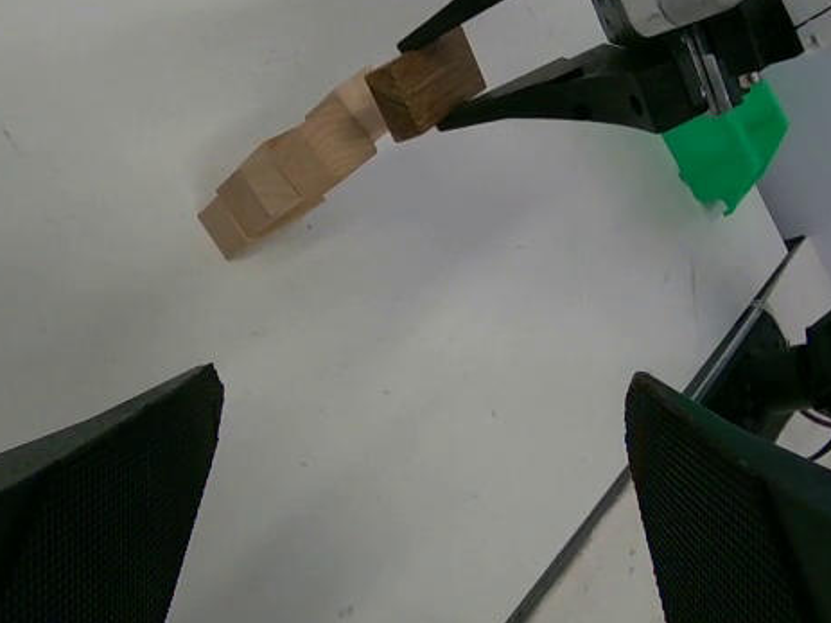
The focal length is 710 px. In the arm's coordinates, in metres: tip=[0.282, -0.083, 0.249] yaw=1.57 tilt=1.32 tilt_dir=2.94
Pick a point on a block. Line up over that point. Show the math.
Block: pixel (431, 79)
Going straight down, the gripper lands at: (124, 480)
Offset right in the image ~ 0.050 m
Offset up in the image ~ 0.146 m
Image right, in the arm's axes = (cos(yaw), sin(yaw)) = (cos(1.57), sin(1.57)) = (0.001, 1.000)
Image up, in the arm's axes = (-sin(yaw), cos(yaw)) = (-1.000, 0.001)
Move = offset right * image right + offset up * image up = 0.050 * (0.001, 1.000) + 0.146 * (-1.000, 0.001) = (-0.146, 0.050) m
New position = tip + move = (0.282, -0.083) + (-0.146, 0.050) = (0.136, -0.033) m
Distance to move = sqrt((-0.146)**2 + 0.050**2) = 0.154 m
Already lined up (within 0.02 m)? 0.154 >= 0.02, so no
